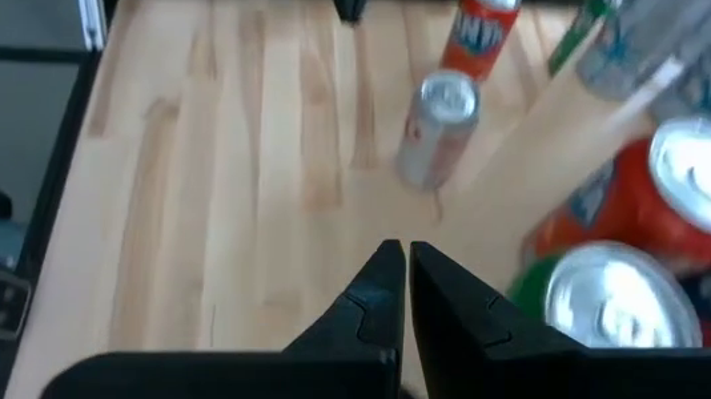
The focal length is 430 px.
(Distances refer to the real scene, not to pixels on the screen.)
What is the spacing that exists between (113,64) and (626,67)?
0.531 meters

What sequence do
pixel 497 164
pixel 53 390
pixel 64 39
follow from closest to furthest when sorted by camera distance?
pixel 53 390
pixel 497 164
pixel 64 39

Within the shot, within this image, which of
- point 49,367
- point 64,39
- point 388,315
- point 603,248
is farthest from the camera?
point 64,39

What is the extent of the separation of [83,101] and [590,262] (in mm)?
525

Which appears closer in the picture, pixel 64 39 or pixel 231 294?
pixel 231 294

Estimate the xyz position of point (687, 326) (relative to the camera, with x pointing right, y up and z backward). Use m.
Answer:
(0.113, -0.043, -0.142)

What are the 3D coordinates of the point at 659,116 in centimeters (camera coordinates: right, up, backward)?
(24.9, 6.8, -33.9)

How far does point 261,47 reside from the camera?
54.5 cm

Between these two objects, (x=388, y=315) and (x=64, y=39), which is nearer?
(x=388, y=315)

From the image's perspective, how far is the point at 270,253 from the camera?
423 millimetres

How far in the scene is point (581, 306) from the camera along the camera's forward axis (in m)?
0.144

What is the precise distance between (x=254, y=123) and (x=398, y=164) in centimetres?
16.9

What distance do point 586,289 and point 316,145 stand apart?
1.215ft

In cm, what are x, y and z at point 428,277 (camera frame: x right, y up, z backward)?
(1.4, -1.5, -8.5)

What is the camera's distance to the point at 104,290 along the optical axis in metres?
0.394

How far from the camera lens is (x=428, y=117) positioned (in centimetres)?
36.9

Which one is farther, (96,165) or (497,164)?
(96,165)

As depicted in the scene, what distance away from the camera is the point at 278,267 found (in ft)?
1.366

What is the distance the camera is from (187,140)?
47.3 centimetres

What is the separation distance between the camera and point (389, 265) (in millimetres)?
89

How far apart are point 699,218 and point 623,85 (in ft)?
0.705

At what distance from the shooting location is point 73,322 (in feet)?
1.247

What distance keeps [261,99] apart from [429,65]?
0.218 metres
